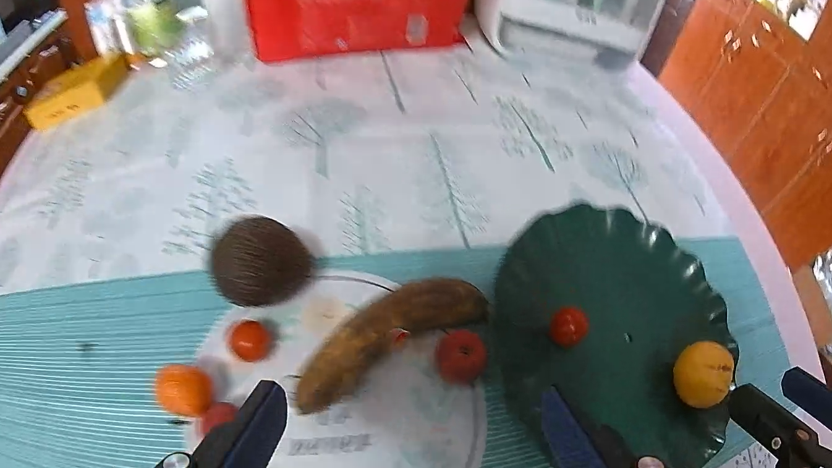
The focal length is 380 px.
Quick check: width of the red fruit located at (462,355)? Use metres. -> 0.032 metres
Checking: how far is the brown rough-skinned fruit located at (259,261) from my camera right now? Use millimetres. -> 221 millimetres
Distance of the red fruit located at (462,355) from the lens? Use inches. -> 9.0 inches
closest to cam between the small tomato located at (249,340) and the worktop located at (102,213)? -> the small tomato
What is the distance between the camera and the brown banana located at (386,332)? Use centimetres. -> 22.7 centimetres
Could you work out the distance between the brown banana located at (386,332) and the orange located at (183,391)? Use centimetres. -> 13.1 centimetres
